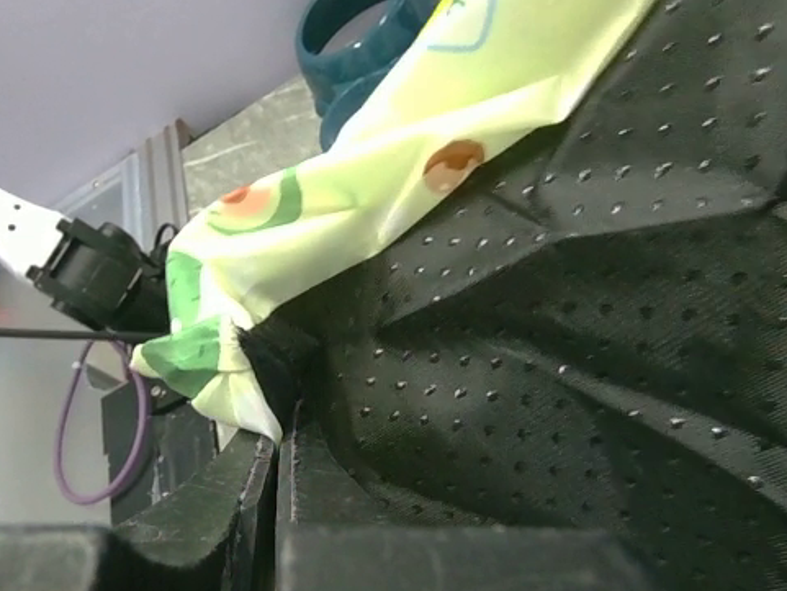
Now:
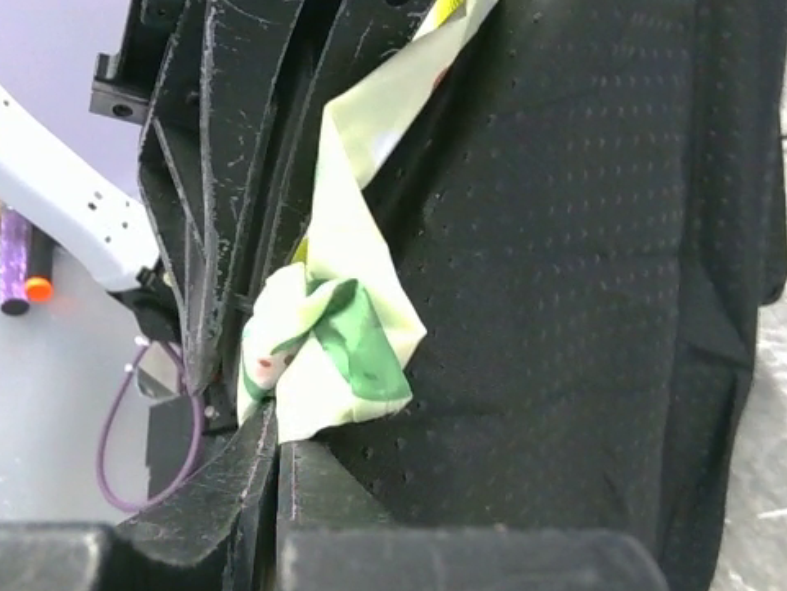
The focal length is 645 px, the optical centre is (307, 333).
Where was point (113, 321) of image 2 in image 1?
[57, 324]
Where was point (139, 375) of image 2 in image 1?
[88, 370]
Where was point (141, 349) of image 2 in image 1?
[86, 345]
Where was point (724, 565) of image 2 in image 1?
hidden
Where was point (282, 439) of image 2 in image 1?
moved
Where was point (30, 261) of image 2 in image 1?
out of view
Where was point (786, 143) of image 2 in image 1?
hidden
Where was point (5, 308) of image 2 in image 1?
out of view
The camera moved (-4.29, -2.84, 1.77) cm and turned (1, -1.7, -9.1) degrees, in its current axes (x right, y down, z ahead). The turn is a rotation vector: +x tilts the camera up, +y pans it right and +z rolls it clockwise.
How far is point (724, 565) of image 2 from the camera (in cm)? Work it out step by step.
In image 1: hidden, so can't triangulate
Estimated depth ≈ 37.5 cm
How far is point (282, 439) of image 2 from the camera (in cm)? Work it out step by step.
In image 1: it moved, so can't triangulate
Estimated depth ≈ 11.5 cm
